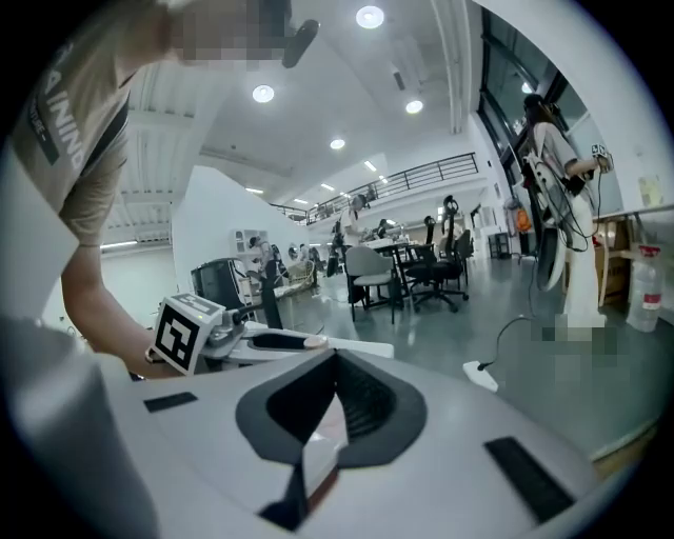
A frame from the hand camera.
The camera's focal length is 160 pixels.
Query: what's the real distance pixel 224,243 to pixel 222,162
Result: 430.6 cm.
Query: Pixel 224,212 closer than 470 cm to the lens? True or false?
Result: True.
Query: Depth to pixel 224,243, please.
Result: 315.8 cm.
